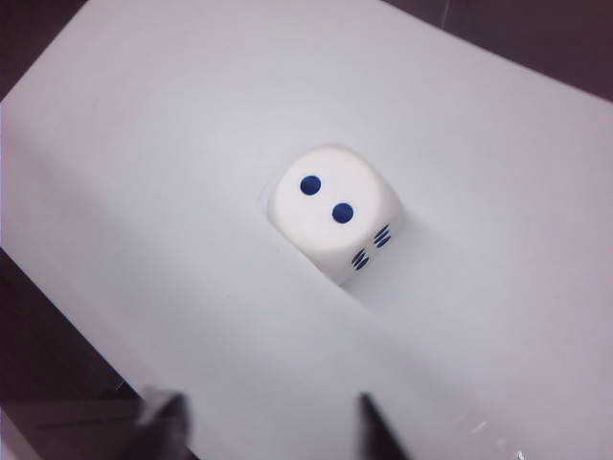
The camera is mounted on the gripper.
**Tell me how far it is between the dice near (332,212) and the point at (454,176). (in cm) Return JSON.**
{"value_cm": 13.9}

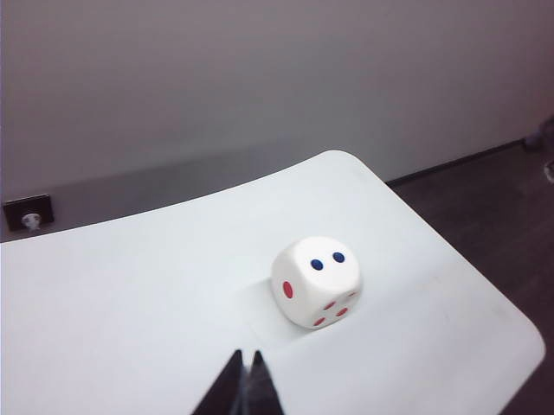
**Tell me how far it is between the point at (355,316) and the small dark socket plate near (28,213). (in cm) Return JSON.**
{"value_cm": 75.4}

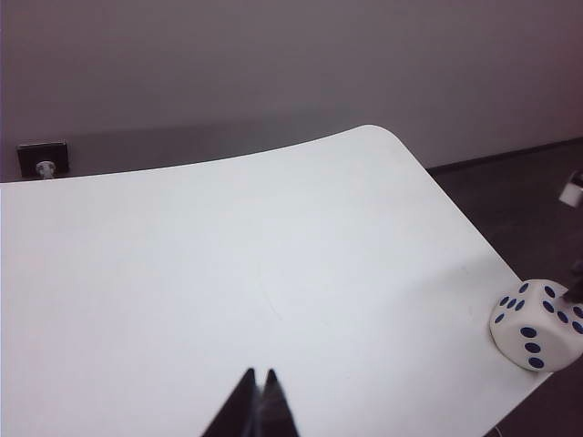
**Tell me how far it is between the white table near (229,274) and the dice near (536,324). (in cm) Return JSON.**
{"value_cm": 35.1}

